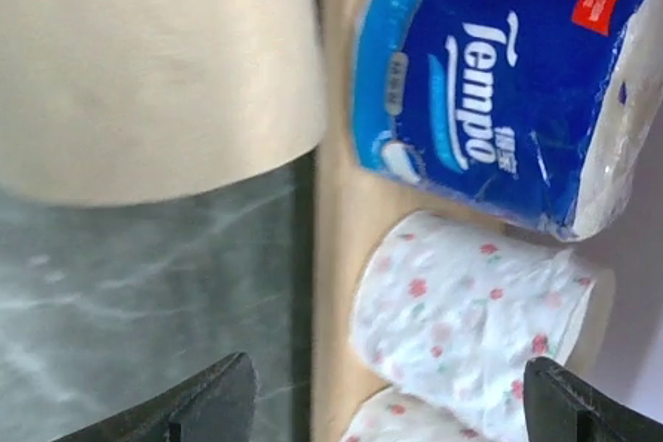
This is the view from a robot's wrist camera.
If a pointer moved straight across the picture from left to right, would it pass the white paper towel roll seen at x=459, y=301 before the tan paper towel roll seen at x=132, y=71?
No

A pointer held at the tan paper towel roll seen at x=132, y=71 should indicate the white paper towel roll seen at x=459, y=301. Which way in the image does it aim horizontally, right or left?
Right

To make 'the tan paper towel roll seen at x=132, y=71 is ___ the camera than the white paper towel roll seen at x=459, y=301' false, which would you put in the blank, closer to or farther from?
Farther from

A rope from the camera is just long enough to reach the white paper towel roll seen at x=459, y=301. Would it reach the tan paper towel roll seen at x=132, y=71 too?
Yes

